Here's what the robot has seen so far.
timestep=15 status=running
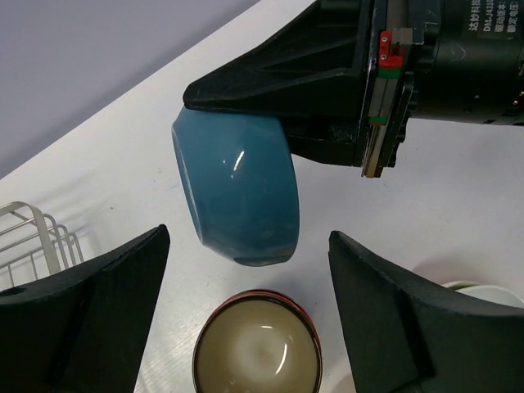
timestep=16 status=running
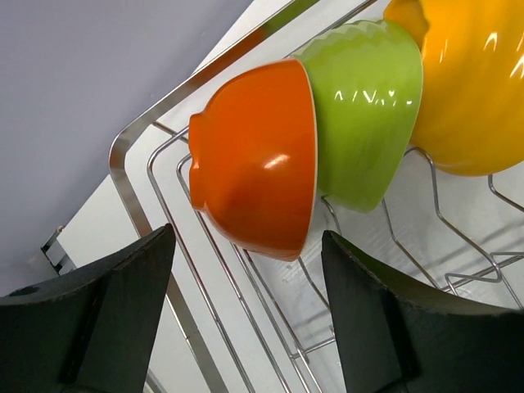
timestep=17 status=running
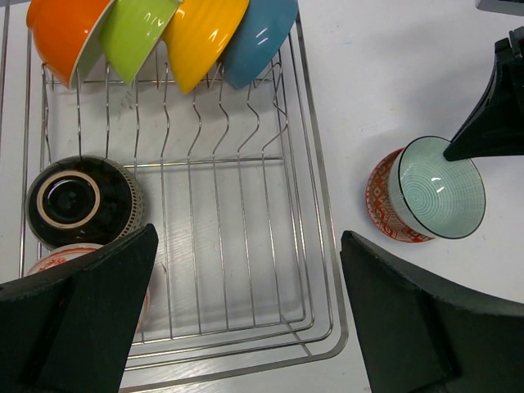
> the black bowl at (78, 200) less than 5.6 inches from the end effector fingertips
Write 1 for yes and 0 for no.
0
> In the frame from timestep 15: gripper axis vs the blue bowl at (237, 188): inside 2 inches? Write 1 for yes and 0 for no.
1
